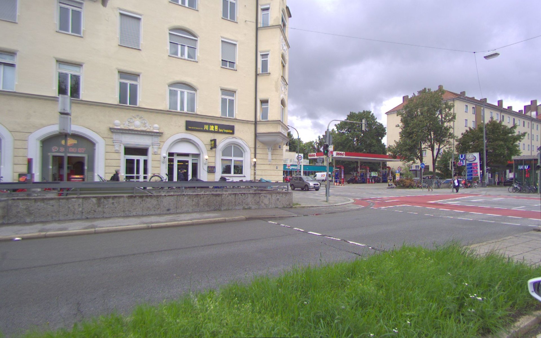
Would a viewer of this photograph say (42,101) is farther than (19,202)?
Yes

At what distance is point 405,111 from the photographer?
41.1 metres

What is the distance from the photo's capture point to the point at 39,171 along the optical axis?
591 inches

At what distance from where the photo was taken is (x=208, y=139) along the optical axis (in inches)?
770

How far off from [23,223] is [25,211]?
0.43m

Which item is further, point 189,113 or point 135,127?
point 189,113

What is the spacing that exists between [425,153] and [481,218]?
56.3 m

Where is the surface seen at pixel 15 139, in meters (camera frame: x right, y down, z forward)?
(-13.22, -1.56, 14.30)

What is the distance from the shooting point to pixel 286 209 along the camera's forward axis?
38.6 feet

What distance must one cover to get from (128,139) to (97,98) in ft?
8.85

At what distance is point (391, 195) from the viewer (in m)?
20.2

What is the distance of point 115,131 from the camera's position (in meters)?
16.6

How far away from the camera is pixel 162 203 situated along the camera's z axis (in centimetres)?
1010

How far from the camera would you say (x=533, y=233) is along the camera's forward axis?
688 cm

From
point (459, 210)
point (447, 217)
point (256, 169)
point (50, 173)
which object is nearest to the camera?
point (447, 217)

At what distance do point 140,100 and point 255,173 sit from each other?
9149 mm

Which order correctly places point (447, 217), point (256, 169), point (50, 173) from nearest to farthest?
1. point (447, 217)
2. point (50, 173)
3. point (256, 169)

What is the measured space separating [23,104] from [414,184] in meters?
36.5

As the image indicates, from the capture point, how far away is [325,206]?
42.7 ft

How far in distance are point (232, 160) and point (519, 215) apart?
16176mm

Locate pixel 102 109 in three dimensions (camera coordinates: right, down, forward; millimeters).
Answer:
(-9971, -3445, 16263)

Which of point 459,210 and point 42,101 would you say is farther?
point 42,101

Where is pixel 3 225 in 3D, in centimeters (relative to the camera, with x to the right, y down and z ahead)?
(-743, 144, 767)
